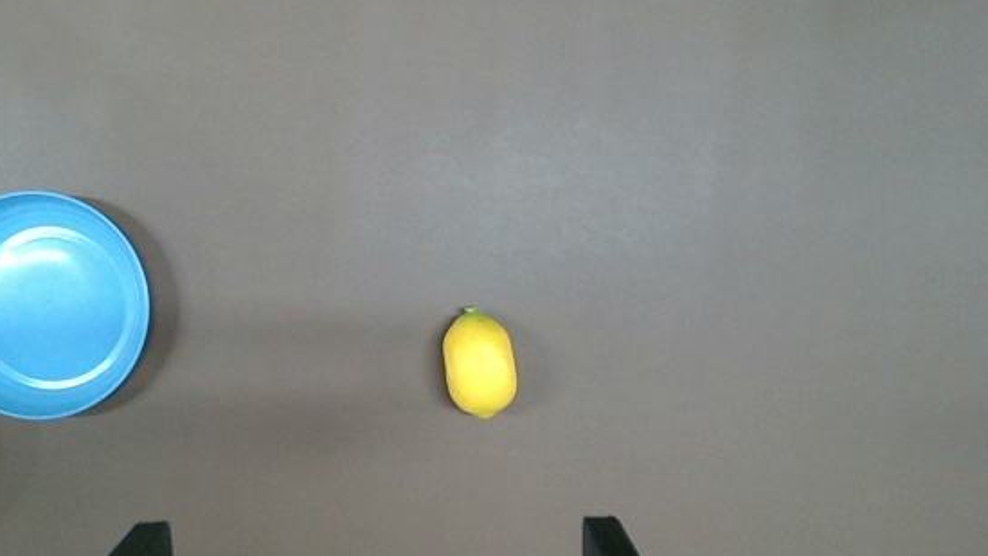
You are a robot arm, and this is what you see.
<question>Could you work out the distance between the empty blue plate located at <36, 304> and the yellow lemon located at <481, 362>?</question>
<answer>approximately 393 mm</answer>
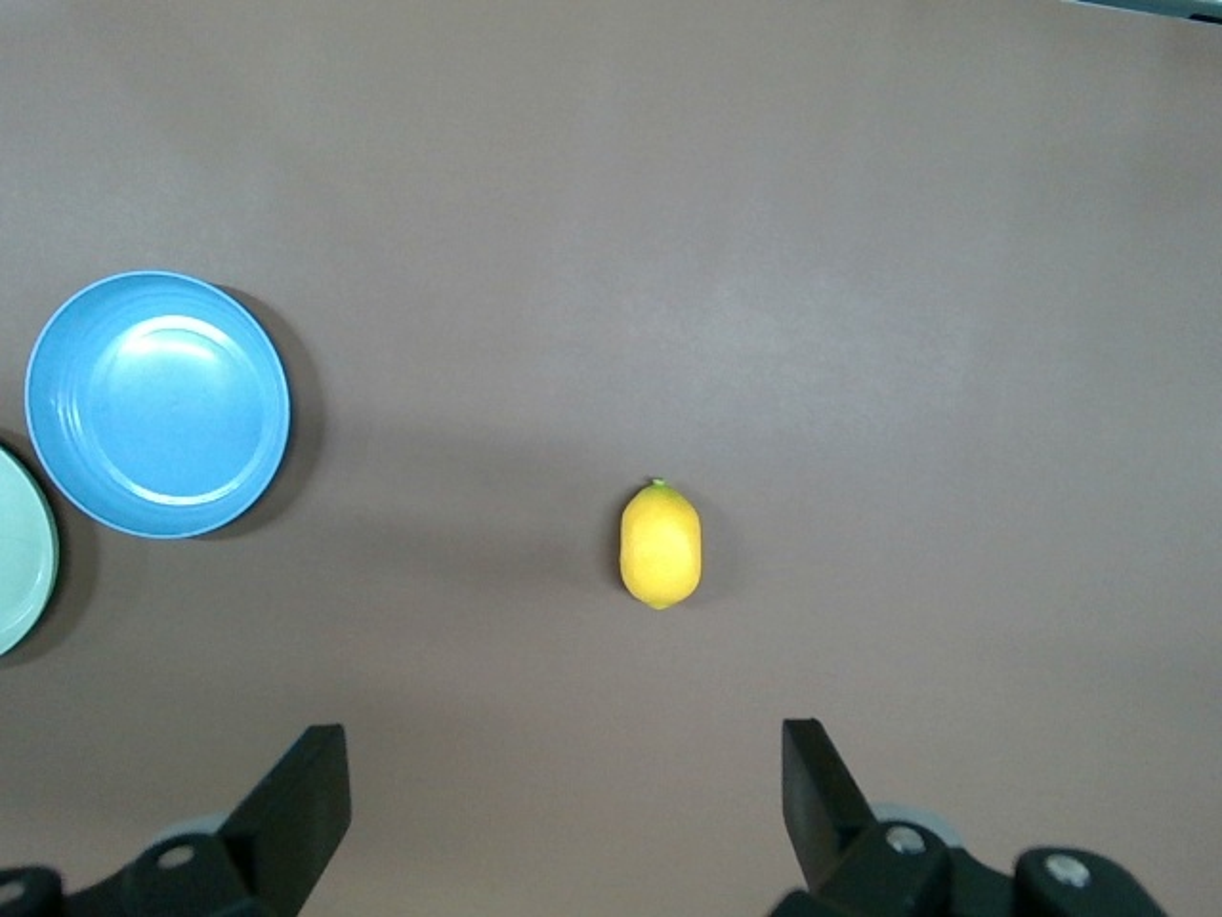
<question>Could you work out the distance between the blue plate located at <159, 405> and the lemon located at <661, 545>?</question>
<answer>approximately 392 mm</answer>
